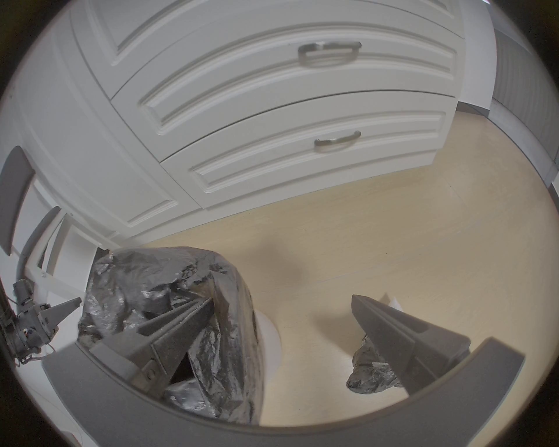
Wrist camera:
Q: which is nearer, the point at 371,260 or the point at 408,169
A: the point at 371,260
Q: what is distance of the point at 269,163 to the camera
Round it.
A: about 34 cm
Q: Where along the depth axis is the point at 155,183, counting from the camera? Round it.
A: about 32 cm
Q: Tell me which of the point at 379,258 and the point at 155,219 sits nearer to the lens.
A: the point at 379,258
Q: how far is the point at 155,183 from the point at 408,169 in real life
Round it.
A: about 77 cm
Q: Quick check: how far is the point at 269,163 from the point at 274,257? Round it.
A: about 23 cm
